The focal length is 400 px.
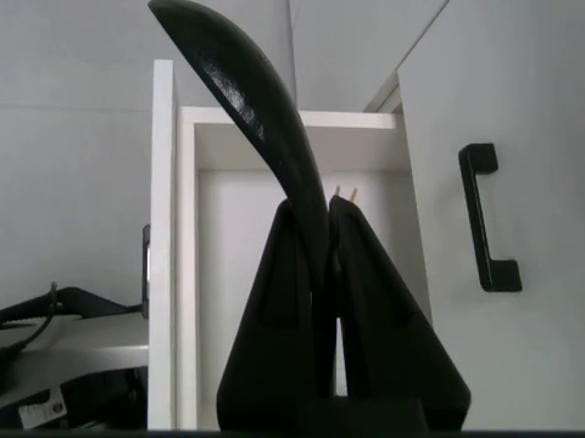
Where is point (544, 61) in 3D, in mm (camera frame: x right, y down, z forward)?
(167, -105, 261)

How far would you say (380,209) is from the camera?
543 millimetres

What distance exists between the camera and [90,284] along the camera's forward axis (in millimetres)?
969

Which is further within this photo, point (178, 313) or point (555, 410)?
point (178, 313)

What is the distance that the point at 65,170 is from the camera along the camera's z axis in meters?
1.01

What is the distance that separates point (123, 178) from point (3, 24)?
613 millimetres

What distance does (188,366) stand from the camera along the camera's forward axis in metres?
0.32

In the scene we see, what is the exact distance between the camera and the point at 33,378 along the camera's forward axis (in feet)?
2.16

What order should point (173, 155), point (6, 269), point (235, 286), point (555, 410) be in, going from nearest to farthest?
point (555, 410)
point (173, 155)
point (235, 286)
point (6, 269)

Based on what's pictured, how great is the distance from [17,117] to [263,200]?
2.981ft

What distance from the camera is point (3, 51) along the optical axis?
1111mm

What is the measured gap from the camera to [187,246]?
0.34m

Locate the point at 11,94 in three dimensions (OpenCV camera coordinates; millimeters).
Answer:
(-764, -340, 1072)

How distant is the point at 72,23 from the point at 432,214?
3.782ft

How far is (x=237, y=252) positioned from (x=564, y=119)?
358 mm

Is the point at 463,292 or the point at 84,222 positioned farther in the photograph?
the point at 84,222

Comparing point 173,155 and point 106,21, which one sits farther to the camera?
point 106,21

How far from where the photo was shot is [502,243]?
0.992 ft

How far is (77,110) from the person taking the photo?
1.04 m

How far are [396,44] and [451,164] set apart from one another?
20.2cm

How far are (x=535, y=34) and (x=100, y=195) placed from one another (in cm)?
98.1

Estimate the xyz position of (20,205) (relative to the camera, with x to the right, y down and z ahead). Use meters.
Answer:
(-0.691, -0.035, 1.002)

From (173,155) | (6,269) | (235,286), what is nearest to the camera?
(173,155)
